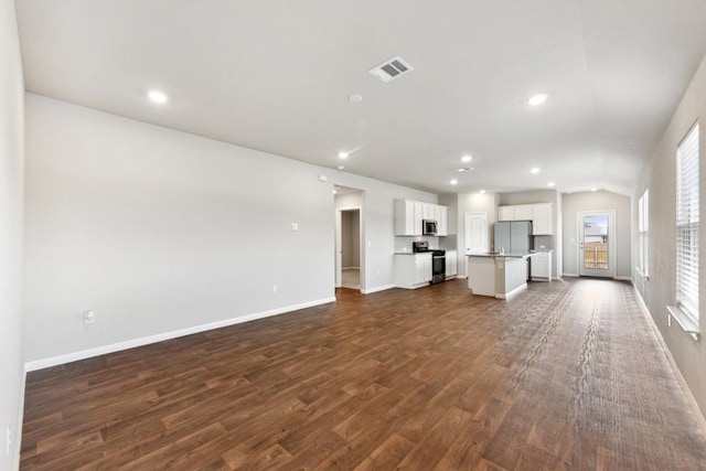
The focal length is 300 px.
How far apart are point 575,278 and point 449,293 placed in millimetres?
5246

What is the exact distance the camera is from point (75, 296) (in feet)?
10.4

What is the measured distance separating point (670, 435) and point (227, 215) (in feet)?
16.2

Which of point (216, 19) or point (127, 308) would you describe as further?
point (127, 308)

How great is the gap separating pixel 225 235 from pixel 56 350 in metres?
2.14

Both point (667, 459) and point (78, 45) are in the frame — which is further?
point (78, 45)

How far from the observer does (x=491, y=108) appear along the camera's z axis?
3.23m

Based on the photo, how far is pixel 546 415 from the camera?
86.0 inches

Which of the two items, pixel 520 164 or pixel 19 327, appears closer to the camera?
pixel 19 327

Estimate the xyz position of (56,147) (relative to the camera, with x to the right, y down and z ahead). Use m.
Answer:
(-3.06, -0.91, 3.09)

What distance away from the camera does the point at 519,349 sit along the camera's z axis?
11.4 ft

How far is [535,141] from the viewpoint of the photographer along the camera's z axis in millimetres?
4340

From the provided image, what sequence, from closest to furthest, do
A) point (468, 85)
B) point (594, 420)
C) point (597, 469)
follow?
point (597, 469) < point (594, 420) < point (468, 85)

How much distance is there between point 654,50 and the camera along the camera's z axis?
203cm

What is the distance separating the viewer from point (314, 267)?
5.73 metres

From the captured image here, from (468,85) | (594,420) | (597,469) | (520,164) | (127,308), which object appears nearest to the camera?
(597,469)

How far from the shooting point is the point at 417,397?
7.98 feet

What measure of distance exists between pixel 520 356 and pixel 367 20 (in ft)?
11.3

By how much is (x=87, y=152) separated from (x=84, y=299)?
160 cm

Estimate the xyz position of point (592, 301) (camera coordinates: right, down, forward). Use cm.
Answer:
(481, 133, 600)

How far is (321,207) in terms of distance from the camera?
229 inches

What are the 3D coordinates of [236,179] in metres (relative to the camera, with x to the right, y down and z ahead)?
(-1.77, -0.85, 4.55)

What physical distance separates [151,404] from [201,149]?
10.4 ft
